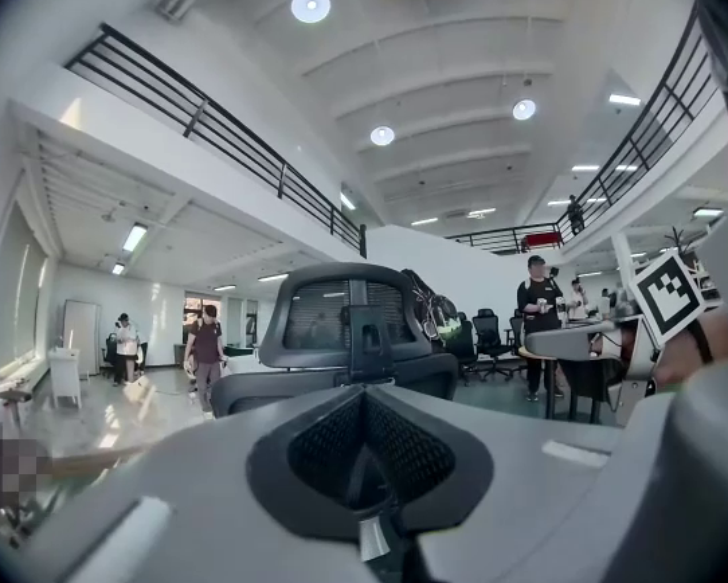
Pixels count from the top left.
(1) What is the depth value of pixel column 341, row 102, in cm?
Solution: 348.4cm.
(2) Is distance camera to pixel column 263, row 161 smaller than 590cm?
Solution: Yes.
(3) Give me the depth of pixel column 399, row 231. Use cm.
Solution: 485.4cm.
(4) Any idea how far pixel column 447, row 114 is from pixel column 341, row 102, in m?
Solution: 2.567m.
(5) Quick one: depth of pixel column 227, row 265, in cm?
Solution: 387.3cm.
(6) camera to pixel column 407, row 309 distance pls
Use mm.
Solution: 441mm.
